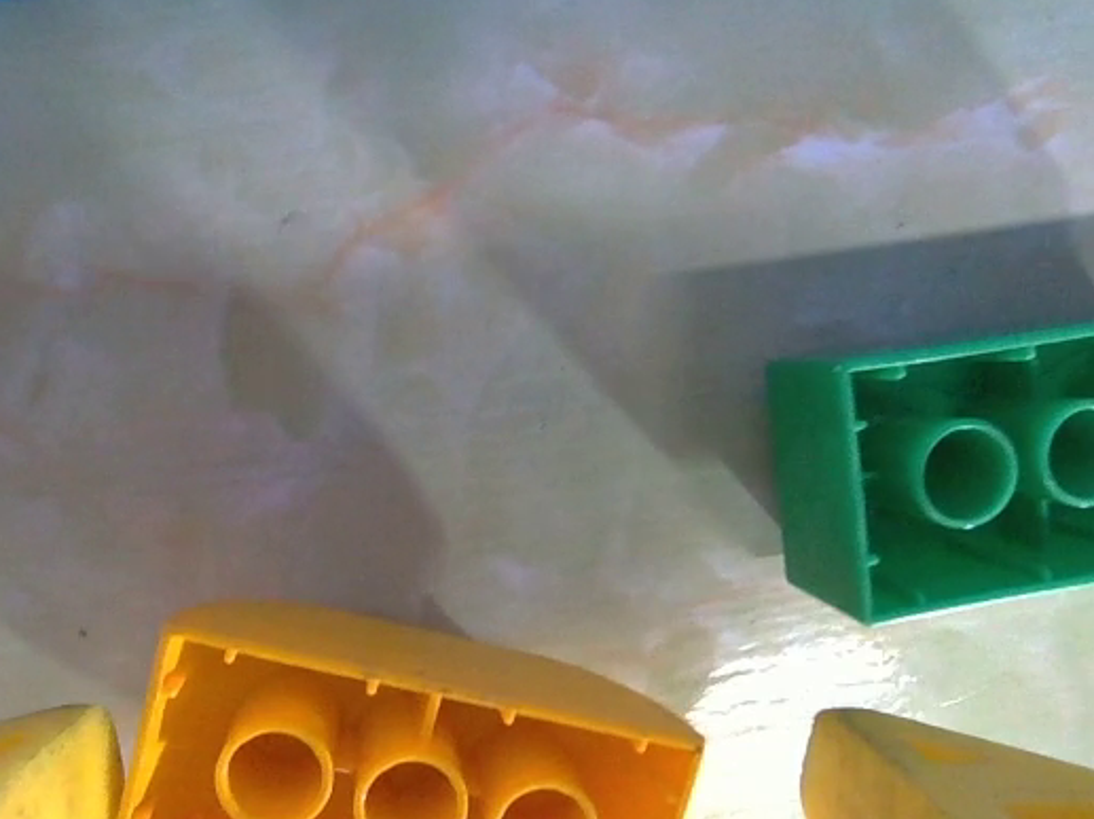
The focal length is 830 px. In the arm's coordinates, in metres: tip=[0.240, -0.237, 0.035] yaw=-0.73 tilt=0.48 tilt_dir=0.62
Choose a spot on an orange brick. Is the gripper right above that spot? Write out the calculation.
Orange brick: at (409, 777)
Spot straight below the gripper: (458, 690)
Error right in the image ≈ -0.005 m
Error up in the image ≈ -0.014 m
Image right, in the arm's axes = (cos(yaw), sin(yaw)) = (cos(-0.73), sin(-0.73)) = (0.745, -0.667)
Image up, in the arm's axes = (-sin(yaw), cos(yaw)) = (0.667, 0.745)
Move = error right * image right + error up * image up = -0.005 * (0.745, -0.667) + (-0.014) * (0.667, 0.745) = (-0.013, -0.007) m
New position = tip + move = (0.240, -0.237) + (-0.013, -0.007) = (0.227, -0.244) m
Distance to move = sqrt((-0.013)^2 + (-0.007)^2) = 0.015 m
Lined up (within 0.02 m)? 0.015 < 0.02, so yes
